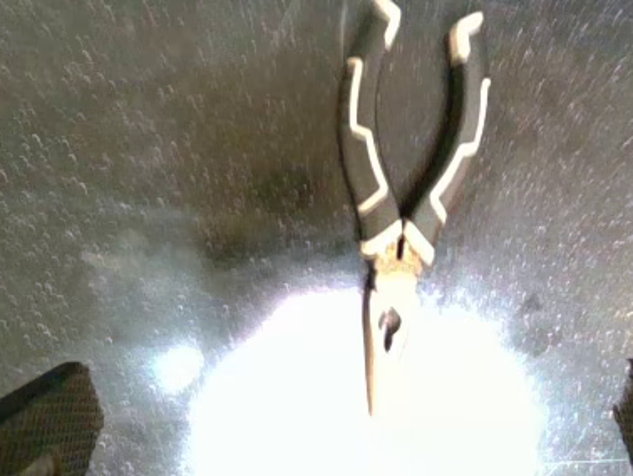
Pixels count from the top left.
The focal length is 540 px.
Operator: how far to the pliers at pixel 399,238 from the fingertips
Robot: 12.0 cm
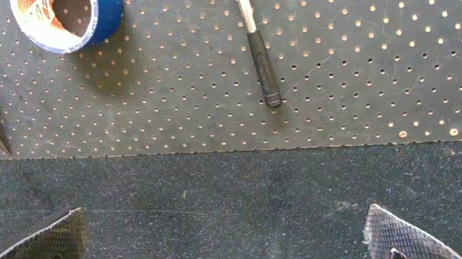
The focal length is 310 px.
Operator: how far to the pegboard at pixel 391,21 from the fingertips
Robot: 28.1 cm
